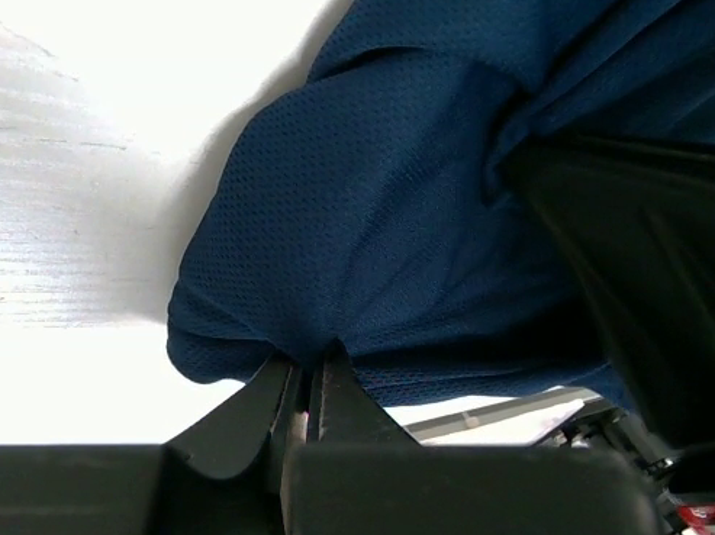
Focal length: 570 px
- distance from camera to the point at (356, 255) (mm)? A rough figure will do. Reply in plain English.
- Roughly 130 mm from the viewpoint.
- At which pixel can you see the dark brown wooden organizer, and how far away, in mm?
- I can't tell, because I don't see any dark brown wooden organizer.
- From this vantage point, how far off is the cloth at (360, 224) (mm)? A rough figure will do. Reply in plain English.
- Close to 123 mm.
